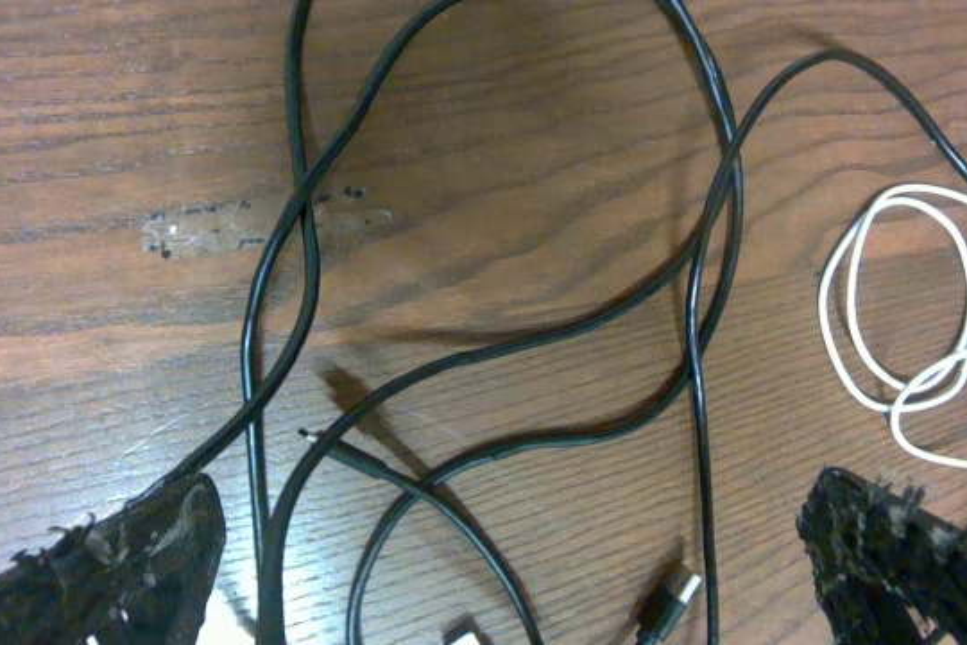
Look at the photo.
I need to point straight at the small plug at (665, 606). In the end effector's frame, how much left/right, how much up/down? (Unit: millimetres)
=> 65 right, 132 down
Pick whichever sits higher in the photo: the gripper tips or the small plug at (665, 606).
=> the gripper tips
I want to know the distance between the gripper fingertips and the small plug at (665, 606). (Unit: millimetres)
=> 174
